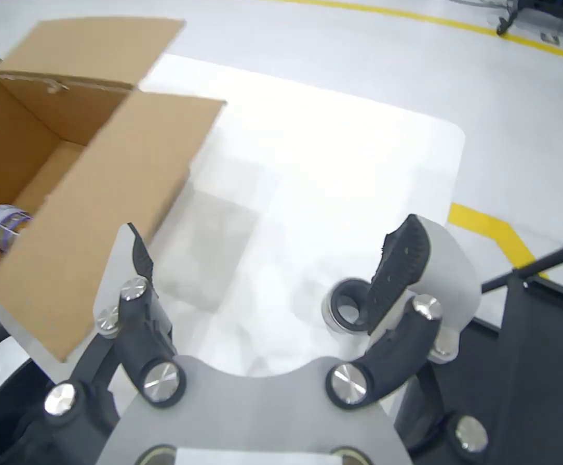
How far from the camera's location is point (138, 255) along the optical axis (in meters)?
0.097

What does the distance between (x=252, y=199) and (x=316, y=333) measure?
200 millimetres

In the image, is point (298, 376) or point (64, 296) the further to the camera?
point (64, 296)

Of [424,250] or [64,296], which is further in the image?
[64,296]

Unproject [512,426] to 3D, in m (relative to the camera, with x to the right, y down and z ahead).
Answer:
(0.389, 0.326, 0.412)

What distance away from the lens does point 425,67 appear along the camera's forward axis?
139.1cm

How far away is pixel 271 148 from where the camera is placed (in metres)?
0.403

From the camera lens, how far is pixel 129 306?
0.261ft

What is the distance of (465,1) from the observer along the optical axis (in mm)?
1679

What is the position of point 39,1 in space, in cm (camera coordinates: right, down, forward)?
(-280.1, -266.7, 221.5)

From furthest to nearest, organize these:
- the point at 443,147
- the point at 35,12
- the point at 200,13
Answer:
the point at 35,12 > the point at 200,13 > the point at 443,147

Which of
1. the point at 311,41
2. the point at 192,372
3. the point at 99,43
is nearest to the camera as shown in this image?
the point at 192,372

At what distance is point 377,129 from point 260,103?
0.704 feet

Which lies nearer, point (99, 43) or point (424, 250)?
point (424, 250)

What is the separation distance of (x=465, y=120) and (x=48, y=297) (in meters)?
1.623

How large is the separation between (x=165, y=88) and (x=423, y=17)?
2.077 metres

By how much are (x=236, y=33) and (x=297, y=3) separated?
600mm

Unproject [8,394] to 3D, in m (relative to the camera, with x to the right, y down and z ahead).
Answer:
(-0.642, 0.387, 0.512)

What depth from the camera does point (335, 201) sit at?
0.359m

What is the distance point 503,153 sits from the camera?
3.673ft

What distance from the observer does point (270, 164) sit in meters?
0.392

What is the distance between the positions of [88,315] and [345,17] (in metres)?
2.277

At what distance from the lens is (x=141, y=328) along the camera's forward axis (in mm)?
75
